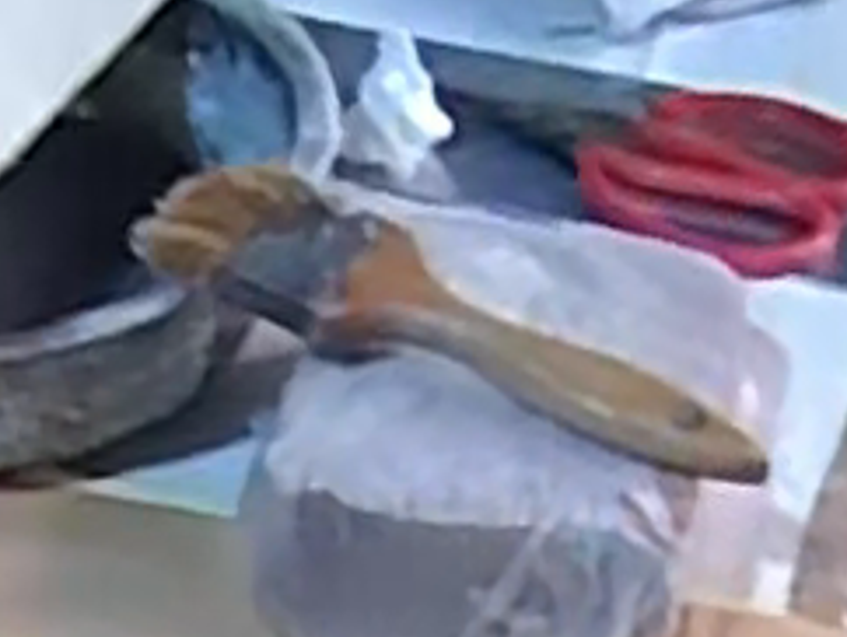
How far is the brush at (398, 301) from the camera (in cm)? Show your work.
Opposite edges: (169, 188), (760, 482)
Actual size parallel to the image plane ≈ 17.6 cm
Size in the image = √((760 − 169)² + (482 − 188)²) = 660 px
Focal length ≈ 2140 px
Distance = focal length × actual size ÷ size in the image = 2140 × 17.6 ÷ 660 = 57.1 cm
